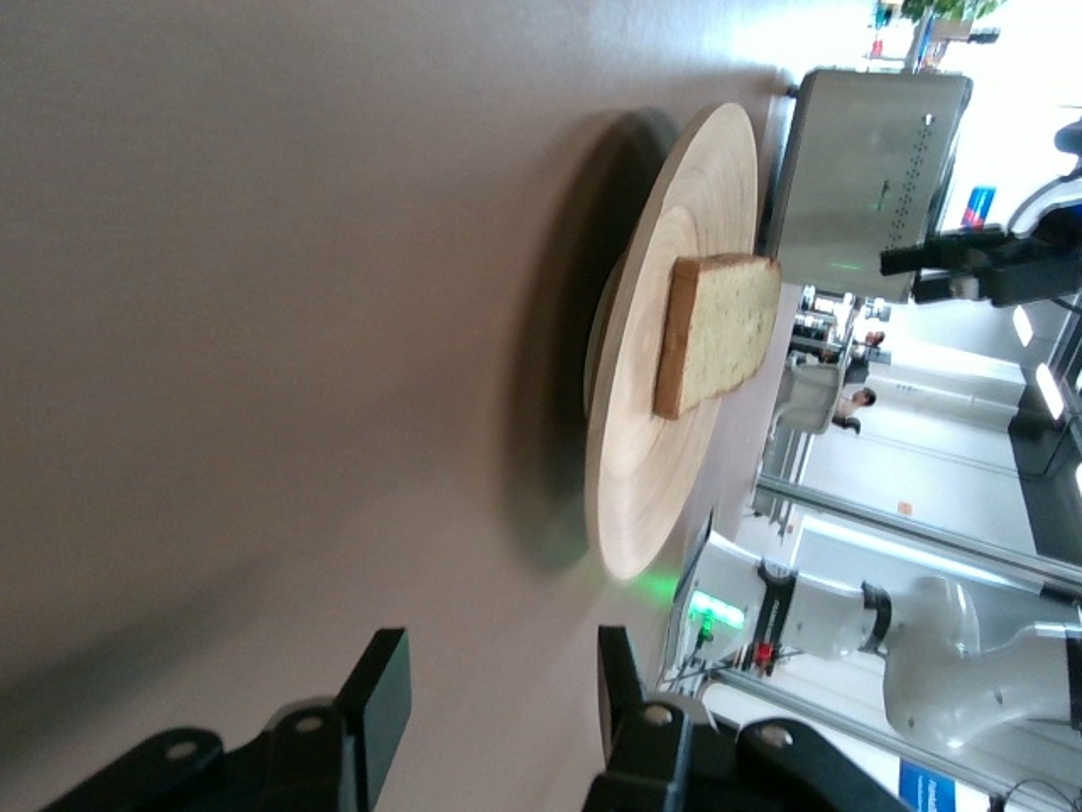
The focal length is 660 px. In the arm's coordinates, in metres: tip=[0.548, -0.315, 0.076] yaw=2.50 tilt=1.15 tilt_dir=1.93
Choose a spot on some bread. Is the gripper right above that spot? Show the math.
Bread: at (722, 296)
Going straight down, the gripper lands at: (270, 550)
Gap right in the image ≈ 0.330 m
Gap up in the image ≈ -0.042 m (measured parallel to the ground, though from here the point appears above the landing spot)
Image right, in the arm's axes = (cos(yaw), sin(yaw)) = (cos(2.50), sin(2.50)) = (-0.801, 0.598)
Image up, in the arm's axes = (-sin(yaw), cos(yaw)) = (-0.598, -0.801)
Move = gap right × image right + gap up × image up = 0.330 × (-0.801, 0.598) + (-0.042) × (-0.598, -0.801) = (-0.239, 0.231) m
New position = tip + move = (0.548, -0.315) + (-0.239, 0.231) = (0.309, -0.084) m
Length of the move = √((-0.239)² + 0.231²) = 0.332 m
Lined up (within 0.02 m)? 0.332 ≥ 0.02, so no
